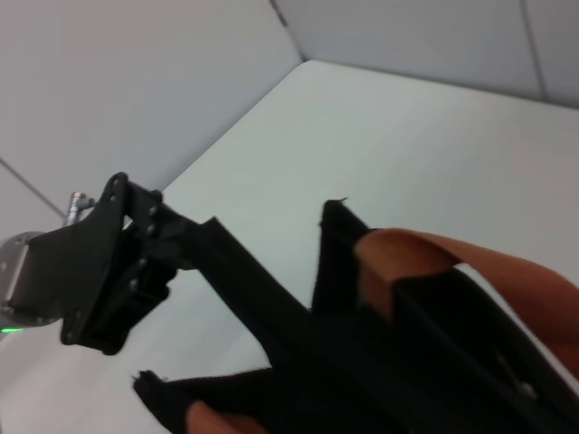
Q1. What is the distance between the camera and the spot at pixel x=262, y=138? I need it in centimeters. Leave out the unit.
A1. 71.9

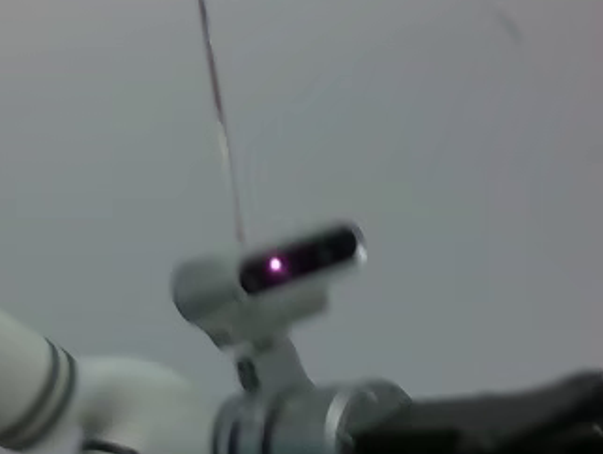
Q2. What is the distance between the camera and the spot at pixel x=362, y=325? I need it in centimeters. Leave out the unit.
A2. 90.2

